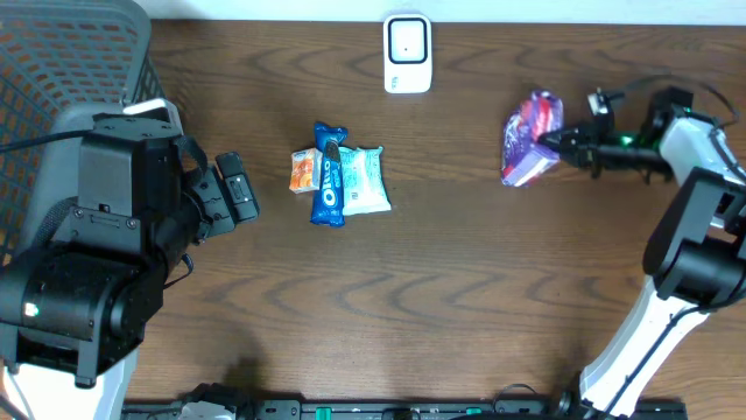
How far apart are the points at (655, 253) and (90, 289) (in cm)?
54.5
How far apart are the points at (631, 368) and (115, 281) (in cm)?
57.4
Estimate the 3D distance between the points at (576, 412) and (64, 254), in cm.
61.9
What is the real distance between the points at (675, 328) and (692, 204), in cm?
14.5
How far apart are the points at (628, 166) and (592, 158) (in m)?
0.057
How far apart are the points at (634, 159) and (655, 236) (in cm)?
25.1
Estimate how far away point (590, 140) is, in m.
0.809
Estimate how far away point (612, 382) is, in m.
0.650
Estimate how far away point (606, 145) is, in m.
0.822
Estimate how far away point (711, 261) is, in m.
0.542
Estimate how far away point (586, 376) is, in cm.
69.4
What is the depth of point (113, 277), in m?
0.322
